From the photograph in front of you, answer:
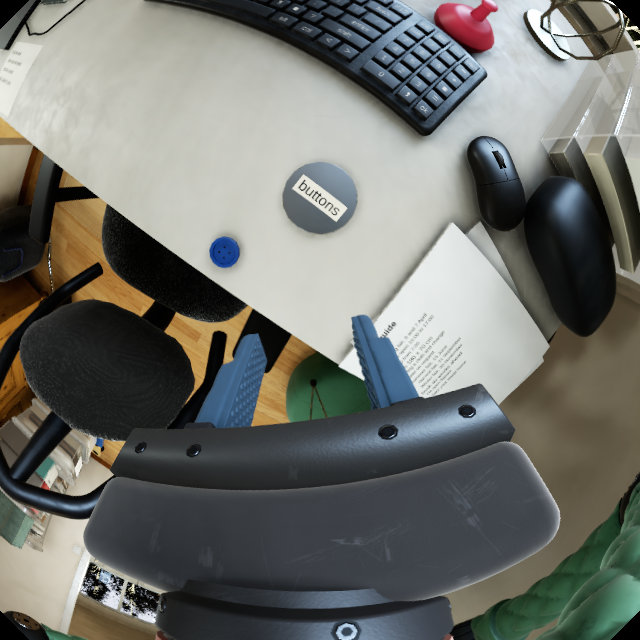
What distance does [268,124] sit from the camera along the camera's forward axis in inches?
7.98

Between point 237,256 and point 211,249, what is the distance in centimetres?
3.0

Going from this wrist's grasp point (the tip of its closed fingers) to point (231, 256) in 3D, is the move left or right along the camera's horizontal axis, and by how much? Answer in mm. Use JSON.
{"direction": "left", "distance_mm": 85}

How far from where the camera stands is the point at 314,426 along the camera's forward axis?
6.2cm

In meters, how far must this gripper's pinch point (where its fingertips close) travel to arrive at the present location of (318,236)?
0.141

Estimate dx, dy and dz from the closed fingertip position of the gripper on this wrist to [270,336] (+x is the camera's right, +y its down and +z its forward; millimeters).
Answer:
(-70, 14, 251)

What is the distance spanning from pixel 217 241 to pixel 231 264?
2.9cm

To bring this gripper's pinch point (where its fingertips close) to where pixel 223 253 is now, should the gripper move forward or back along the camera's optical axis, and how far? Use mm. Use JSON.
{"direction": "forward", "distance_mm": 103}

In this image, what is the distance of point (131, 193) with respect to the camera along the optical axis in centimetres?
21.9

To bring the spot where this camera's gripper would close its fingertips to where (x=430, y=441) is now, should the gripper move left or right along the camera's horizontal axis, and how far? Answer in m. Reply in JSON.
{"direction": "right", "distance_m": 0.032}

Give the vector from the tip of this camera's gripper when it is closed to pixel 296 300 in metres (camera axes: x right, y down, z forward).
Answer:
(-0.018, -0.033, 0.132)

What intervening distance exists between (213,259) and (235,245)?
0.029 meters

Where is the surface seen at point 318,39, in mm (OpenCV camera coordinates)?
(-1, -271, 146)

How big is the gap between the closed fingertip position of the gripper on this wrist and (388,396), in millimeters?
77

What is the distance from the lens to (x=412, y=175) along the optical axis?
0.749 ft

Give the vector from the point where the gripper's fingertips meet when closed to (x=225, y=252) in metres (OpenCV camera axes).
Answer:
(-0.092, -0.082, 0.103)

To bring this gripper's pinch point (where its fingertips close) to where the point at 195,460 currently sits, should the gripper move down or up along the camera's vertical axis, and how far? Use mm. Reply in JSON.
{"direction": "down", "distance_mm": 24}

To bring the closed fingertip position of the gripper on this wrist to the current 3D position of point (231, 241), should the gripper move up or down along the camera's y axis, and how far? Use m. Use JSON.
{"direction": "up", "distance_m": 0.092}

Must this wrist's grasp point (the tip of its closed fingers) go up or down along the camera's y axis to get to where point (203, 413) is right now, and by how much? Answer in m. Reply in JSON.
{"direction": "down", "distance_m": 0.025}

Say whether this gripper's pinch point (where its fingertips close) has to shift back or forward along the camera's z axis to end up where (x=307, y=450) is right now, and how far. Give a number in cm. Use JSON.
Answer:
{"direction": "back", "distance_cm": 9.7}
